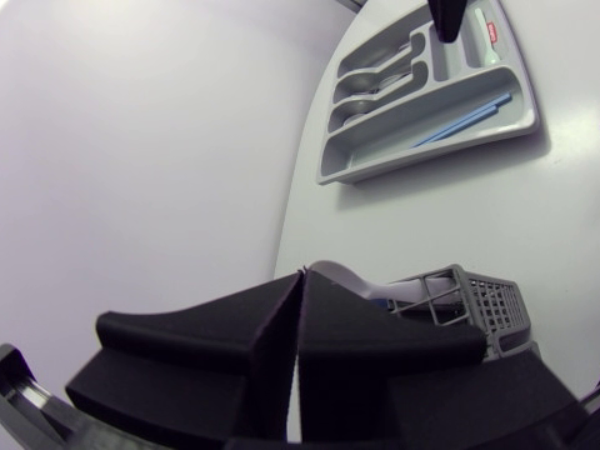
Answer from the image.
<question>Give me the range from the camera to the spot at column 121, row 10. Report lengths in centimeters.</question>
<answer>Approximately 51.9 centimeters</answer>
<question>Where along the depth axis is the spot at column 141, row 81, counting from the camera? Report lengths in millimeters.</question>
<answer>Approximately 570 millimeters</answer>
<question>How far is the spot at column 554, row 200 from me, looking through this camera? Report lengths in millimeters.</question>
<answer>Approximately 179 millimeters</answer>
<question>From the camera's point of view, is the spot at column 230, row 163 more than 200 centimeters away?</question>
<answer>No</answer>
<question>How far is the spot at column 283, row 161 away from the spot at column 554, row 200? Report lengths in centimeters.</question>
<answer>Approximately 64.6 centimeters</answer>
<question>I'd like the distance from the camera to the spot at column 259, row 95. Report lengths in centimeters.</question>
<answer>Approximately 72.1 centimeters</answer>
